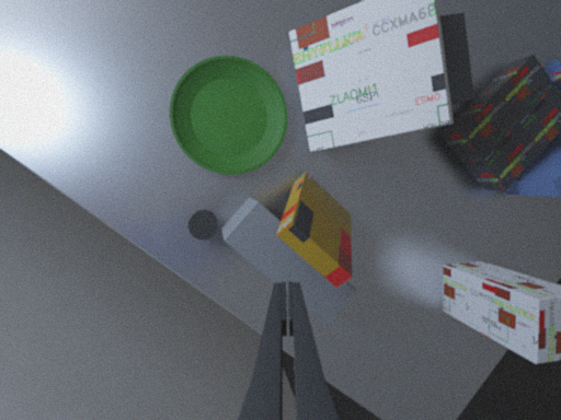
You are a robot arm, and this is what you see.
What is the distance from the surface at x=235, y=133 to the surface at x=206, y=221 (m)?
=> 0.109 m.
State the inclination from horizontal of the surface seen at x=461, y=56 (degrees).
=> 0°.
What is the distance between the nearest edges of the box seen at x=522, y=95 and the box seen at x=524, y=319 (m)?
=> 0.101 m.
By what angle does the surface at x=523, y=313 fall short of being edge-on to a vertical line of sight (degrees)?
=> 0°.
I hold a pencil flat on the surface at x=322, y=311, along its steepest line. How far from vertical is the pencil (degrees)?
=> 90°.
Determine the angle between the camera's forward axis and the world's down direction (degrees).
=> 12°.
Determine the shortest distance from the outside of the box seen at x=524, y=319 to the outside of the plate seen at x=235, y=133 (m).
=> 0.281 m.
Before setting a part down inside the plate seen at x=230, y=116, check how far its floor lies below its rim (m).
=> 0.010 m.
